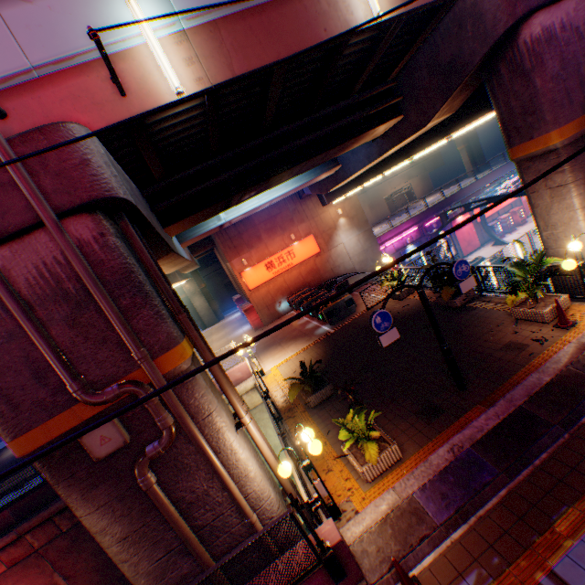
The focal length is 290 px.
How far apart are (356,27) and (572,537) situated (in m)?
7.89

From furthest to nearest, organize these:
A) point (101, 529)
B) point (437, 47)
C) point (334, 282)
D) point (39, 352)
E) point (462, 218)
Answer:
point (462, 218), point (334, 282), point (437, 47), point (101, 529), point (39, 352)

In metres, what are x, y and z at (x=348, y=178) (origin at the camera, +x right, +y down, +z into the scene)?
(3.11, -6.30, 16.20)

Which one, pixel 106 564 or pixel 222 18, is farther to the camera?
pixel 106 564

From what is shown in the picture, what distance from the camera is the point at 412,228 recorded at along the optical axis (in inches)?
1235

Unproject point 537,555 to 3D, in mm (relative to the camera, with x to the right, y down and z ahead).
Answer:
(3729, 4008, 4461)

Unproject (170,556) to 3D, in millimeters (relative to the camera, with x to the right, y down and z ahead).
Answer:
(-2400, 5188, 5754)

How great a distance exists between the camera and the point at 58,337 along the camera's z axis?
4941 millimetres

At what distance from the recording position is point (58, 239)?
4625 millimetres

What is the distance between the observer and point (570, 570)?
4.16 meters

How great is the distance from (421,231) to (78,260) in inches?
1263

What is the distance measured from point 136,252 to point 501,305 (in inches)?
458

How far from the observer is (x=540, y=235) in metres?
9.54

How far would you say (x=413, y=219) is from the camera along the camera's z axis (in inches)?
1243

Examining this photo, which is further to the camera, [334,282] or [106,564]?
[334,282]

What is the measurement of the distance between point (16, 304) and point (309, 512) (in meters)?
7.90

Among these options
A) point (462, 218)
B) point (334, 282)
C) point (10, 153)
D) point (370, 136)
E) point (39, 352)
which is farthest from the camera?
point (462, 218)

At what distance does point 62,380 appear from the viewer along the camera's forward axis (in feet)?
16.4

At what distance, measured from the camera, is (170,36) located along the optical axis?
227 inches

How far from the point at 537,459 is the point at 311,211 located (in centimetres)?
2103

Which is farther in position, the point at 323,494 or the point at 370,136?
the point at 370,136

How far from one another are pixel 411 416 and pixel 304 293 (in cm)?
1460

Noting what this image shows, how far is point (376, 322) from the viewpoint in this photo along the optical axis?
6.97 m
